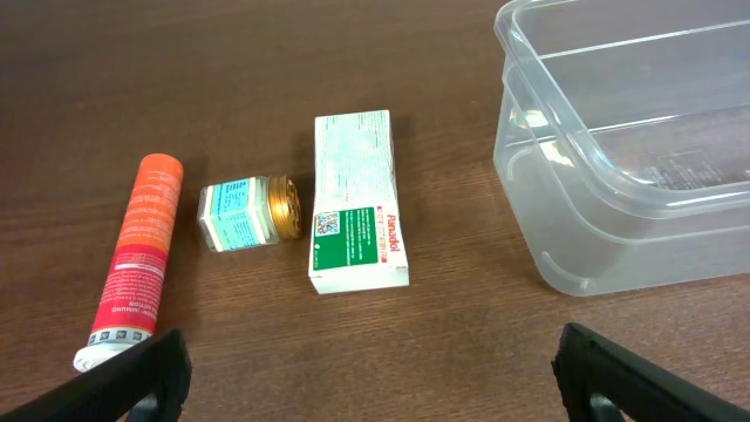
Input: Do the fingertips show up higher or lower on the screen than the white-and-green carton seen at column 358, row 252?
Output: Lower.
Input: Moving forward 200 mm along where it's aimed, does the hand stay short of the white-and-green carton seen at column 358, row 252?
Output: No.
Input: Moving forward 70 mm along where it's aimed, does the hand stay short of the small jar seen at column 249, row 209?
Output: Yes.
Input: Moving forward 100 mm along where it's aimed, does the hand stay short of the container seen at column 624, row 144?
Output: Yes.
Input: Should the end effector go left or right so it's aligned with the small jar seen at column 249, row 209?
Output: Left.
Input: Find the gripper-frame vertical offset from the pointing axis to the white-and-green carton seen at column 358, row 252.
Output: Down: 35 mm.
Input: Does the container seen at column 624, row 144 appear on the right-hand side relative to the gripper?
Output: Yes.
